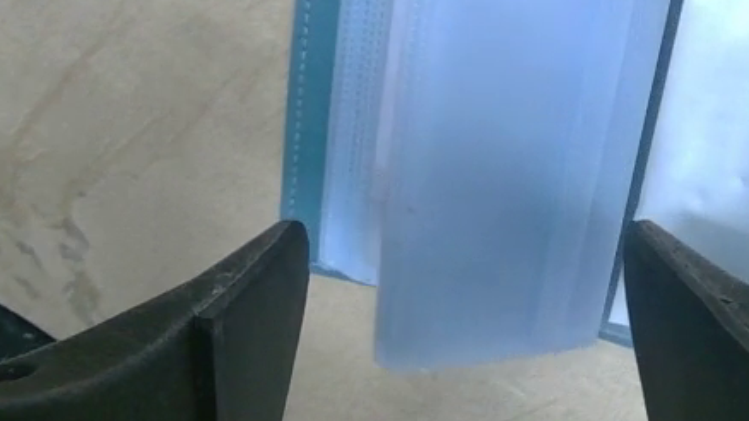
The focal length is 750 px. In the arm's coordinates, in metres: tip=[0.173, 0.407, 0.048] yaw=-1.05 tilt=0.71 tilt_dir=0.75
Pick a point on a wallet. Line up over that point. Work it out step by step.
Wallet: pixel (592, 62)
Going straight down, the gripper lands at: (464, 237)
Error right in the picture ~ 0.024 m
Error up in the picture ~ 0.035 m
Picture right, in the arm's axes = (cos(yaw), sin(yaw)) = (cos(-1.05), sin(-1.05)) = (0.498, -0.867)
Picture up, in the arm's axes = (-sin(yaw), cos(yaw)) = (0.867, 0.498)
Move = error right * picture right + error up * picture up = 0.024 * (0.498, -0.867) + 0.035 * (0.867, 0.498) = (0.042, -0.003) m
Goal = tip + move = (0.173, 0.407) + (0.042, -0.003) = (0.215, 0.404) m
Length of the move = sqrt(0.042**2 + (-0.003)**2) = 0.042 m
Already lined up (within 0.02 m)? 0.042 >= 0.02, so no
